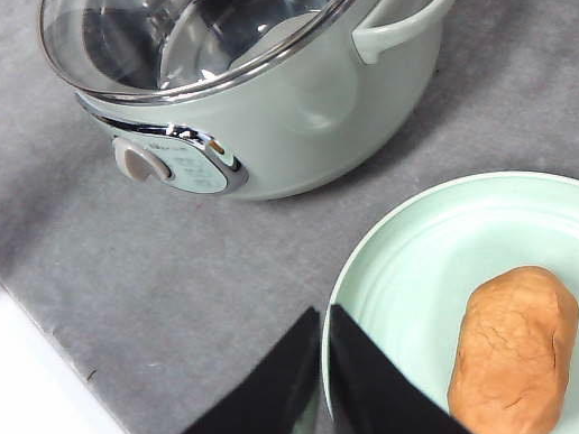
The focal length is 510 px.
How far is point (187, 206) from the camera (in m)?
0.40
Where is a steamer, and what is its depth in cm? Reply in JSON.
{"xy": [292, 92], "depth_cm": 26.3}
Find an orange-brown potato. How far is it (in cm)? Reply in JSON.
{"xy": [515, 356], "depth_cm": 22.6}
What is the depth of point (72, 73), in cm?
30.2
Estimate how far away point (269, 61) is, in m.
0.25
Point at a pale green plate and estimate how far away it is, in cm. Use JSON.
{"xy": [425, 270], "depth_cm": 31.2}
